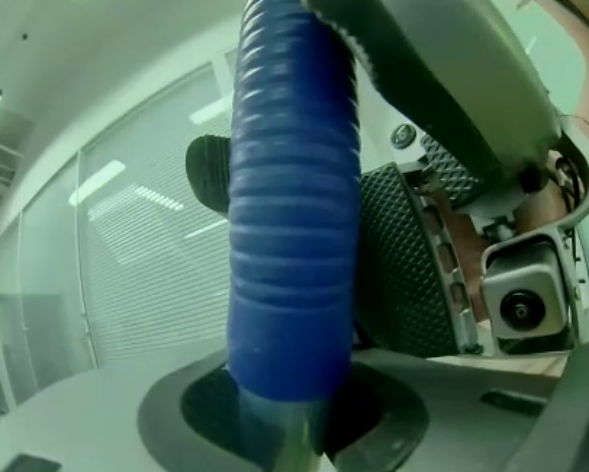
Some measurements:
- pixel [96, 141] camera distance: 114 cm.
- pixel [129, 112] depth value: 109 cm.
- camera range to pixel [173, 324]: 86 cm.
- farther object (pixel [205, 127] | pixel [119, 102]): Pixel [119, 102].
